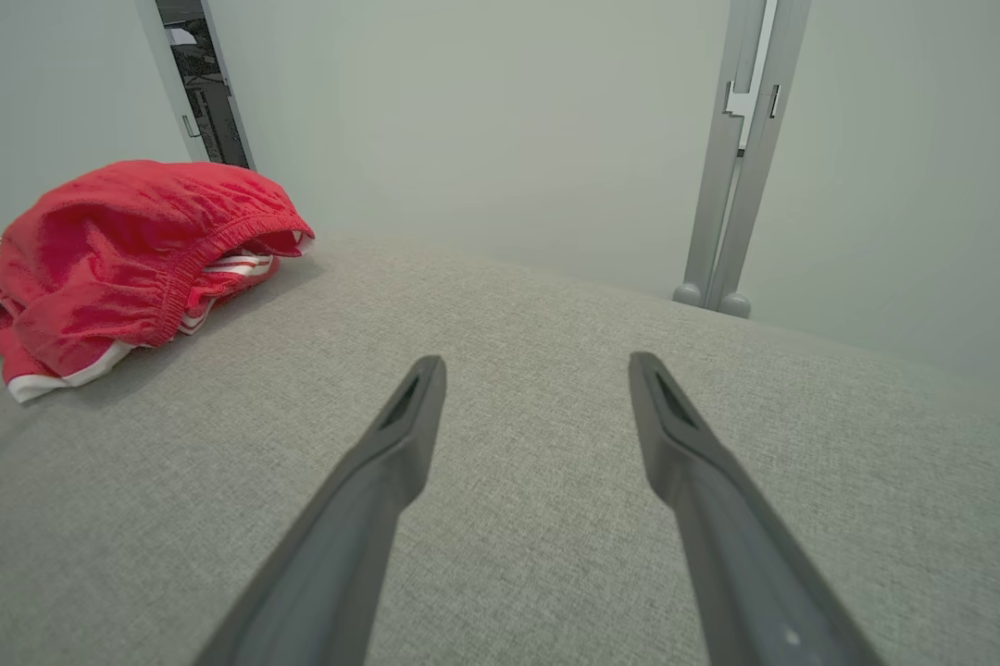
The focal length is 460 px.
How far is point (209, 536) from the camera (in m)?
0.189
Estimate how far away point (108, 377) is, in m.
0.287
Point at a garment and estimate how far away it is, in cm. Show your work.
Pixel: (131, 240)
Opposite edges: (88, 173), (167, 342)
Size in the image = √((167 - 88)² + (342 - 173)²) = 187 px
True size ≈ 11.7 cm
Depth = focal length × true size / size in the image = 460 × 11.7 / 187 = 28.8 cm
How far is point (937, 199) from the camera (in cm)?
47.2
